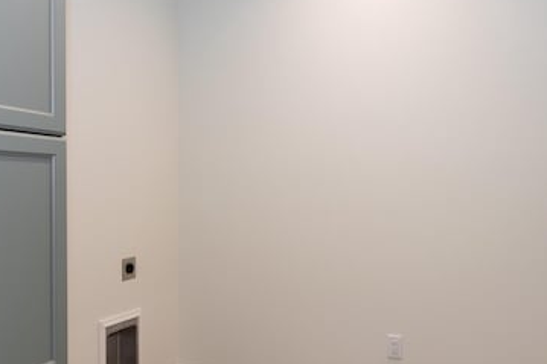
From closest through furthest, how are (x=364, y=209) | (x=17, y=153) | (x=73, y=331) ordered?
(x=17, y=153) < (x=73, y=331) < (x=364, y=209)

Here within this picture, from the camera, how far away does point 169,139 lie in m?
2.99

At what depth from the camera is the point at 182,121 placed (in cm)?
307

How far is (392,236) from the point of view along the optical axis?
263cm

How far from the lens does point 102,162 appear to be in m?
2.44

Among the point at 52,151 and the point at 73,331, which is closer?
the point at 52,151

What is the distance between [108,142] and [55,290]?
1.13 meters

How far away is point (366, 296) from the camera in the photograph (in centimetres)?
268

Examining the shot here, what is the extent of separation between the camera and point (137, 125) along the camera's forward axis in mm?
2699

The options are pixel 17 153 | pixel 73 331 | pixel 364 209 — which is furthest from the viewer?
pixel 364 209

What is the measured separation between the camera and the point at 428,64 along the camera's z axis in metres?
2.56

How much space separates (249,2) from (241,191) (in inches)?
42.6

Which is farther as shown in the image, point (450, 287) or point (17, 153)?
point (450, 287)

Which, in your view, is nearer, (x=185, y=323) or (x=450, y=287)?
(x=450, y=287)

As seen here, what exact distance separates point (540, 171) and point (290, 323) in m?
1.50

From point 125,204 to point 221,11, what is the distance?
1261 millimetres

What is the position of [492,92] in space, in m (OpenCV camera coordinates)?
(1.06, -0.44, 2.46)

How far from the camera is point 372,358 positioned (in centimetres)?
267

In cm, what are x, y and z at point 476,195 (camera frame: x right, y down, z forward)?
(100, 7, 249)

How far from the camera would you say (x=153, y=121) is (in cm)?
283

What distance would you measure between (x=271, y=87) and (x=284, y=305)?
1.23 m

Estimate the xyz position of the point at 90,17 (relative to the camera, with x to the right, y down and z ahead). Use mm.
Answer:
(-851, -766, 2367)

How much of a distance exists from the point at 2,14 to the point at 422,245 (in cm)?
207
